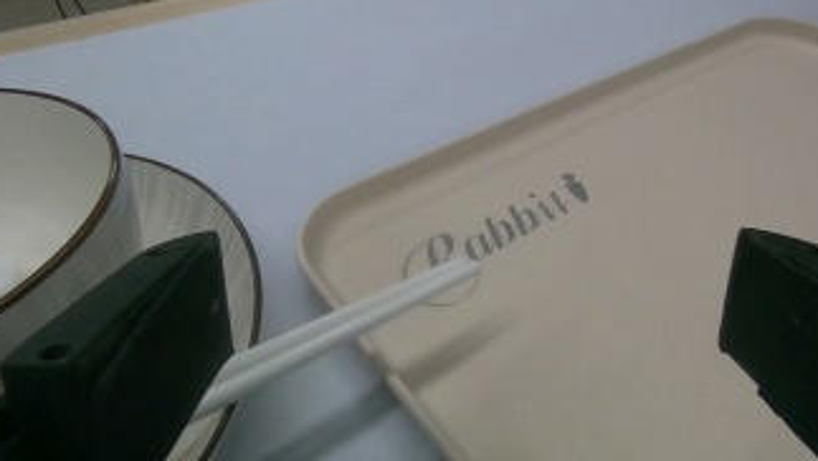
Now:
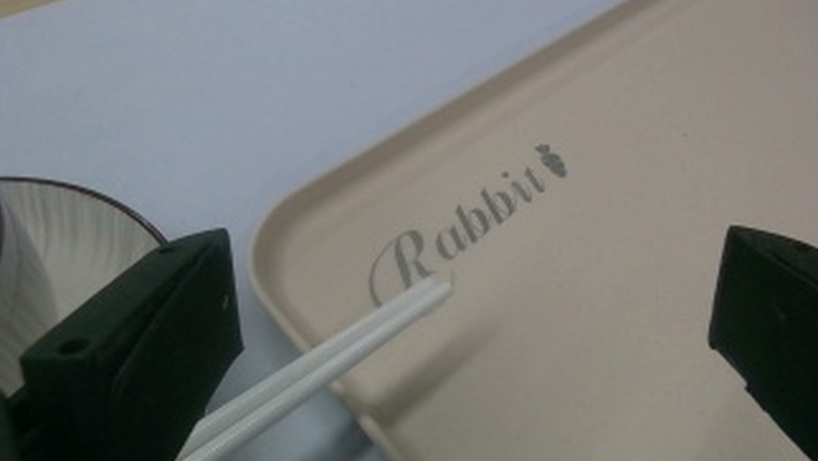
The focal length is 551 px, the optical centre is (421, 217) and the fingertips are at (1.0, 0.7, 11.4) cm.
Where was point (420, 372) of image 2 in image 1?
[445, 349]
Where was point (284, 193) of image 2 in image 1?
[333, 190]
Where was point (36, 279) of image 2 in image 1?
[134, 230]
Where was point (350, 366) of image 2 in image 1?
[378, 323]
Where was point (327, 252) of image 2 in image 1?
[367, 244]
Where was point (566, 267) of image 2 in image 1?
[583, 276]
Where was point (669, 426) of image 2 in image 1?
[676, 417]
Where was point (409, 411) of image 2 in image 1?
[433, 380]
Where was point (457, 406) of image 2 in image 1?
[477, 381]
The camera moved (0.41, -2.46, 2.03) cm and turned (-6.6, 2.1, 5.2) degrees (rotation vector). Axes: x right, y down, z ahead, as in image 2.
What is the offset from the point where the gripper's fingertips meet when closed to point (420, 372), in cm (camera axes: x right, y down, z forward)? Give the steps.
Match in image 1: (445, 349)
Lens distortion: small
Corrected for the turn = (445, 349) rotated by (6.6, -2.1, -5.2) degrees = (433, 282)
Shift in y = 282 - 372 = -90 px
Pixels from centre = 282 - 217 = 65 px
Depth = (focal length * move down - pixels from centre * move ahead) / shift = (551 * (-2.46) - 65 * 2.03) / (-90) = (-1355.46 - 131.95) / (-90) = -1487.41 / (-90) = 16.5 cm
Right of the camera = (x - centre x) * depth / focal length = (420 - 421) * 16.5 / 551 = 0.0 cm
Down from the camera = (y - centre y) * depth / focal length = (372 - 217) * 16.5 / 551 = 4.6 cm
Offset = (right, down, depth) - fingertips = (0.0, 4.6, 16.5) - (1.0, 0.7, 11.4) = (-1.0, 3.9, 5.1) cm
Is that point where the fingertips would close? no
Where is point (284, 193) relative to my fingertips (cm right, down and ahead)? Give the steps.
Match in image 1: (333, 190)
Lens distortion: small
Corrected for the turn = (333, 190) rotated by (6.6, -2.1, -5.2) degrees = (306, 135)
Shift in y = 135 - 193 = -58 px
Pixels from centre = 135 - 217 = -82 px
Depth = (focal length * move down - pixels from centre * move ahead) / shift = (551 * (-2.46) - (-82) * 2.03) / (-58) = (-1355.46 - (-166.46)) / (-58) = -1189 / (-58) = 20.5 cm
Right of the camera = (x - centre x) * depth / focal length = (284 - 421) * 20.5 / 551 = -5.1 cm
Down from the camera = (y - centre y) * depth / focal length = (193 - 217) * 20.5 / 551 = -0.9 cm
Offset = (right, down, depth) - fingertips = (-5.1, -0.9, 20.5) - (1.0, 0.7, 11.4) = (-6.1, -1.6, 9.1) cm
Is that point where the fingertips would close? no
